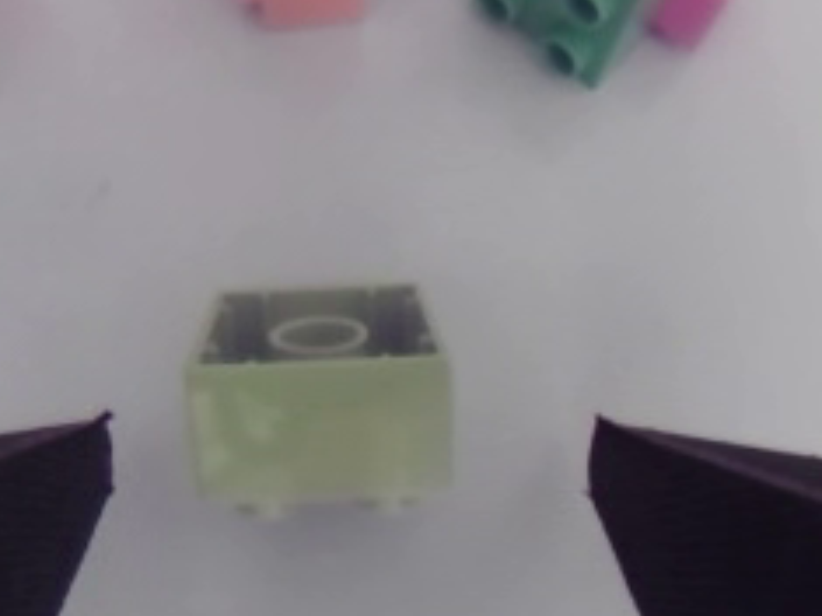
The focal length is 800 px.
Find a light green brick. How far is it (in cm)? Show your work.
Position in the image: (316, 376)
Endpoints: (191, 405), (449, 394)
Apparent size = sqrt((449 - 191)^2 + (405 - 394)^2) = 258 px
Physical size: about 3.0 cm
Depth = focal length * physical size / apparent size = 800 * 3.0 / 258 = 9.3 cm
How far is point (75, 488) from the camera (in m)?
0.091
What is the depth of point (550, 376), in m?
0.127
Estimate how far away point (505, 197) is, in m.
0.138
